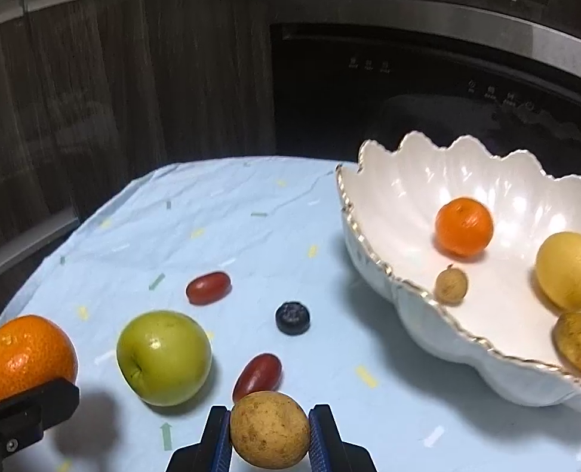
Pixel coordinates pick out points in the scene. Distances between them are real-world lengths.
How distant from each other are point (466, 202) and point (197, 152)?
0.51m

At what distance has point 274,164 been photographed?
418mm

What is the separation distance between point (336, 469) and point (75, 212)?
0.55 meters

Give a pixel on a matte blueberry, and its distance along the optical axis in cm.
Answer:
(292,318), 21.1 cm

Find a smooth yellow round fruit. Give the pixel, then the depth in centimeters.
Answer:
(570, 270), 19.7 centimeters

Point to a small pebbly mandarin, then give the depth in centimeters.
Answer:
(463,226), 24.9 centimeters

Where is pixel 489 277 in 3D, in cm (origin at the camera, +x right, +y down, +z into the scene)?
(15.1, 2.4, 25.0)

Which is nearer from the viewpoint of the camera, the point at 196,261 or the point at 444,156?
the point at 196,261

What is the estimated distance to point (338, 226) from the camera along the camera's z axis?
0.31 metres

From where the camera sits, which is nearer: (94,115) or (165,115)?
(94,115)

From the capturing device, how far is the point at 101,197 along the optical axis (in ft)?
1.73

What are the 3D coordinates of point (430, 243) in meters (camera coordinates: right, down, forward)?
(0.111, 0.002, 0.281)

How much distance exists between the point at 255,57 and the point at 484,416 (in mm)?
674

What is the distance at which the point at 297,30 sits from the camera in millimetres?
567

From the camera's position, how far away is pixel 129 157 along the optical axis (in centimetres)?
54.1

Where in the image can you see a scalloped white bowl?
[389, 290]

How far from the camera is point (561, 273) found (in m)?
0.20

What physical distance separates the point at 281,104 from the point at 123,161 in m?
0.31

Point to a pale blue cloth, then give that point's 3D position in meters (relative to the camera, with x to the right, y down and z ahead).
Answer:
(442, 446), at (0.078, 0.099, 0.149)

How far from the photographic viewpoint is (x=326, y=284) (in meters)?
0.25

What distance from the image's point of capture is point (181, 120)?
1.942 feet

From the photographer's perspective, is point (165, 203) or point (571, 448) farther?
point (165, 203)

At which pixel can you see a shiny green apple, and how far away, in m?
(164, 357), 0.151 m
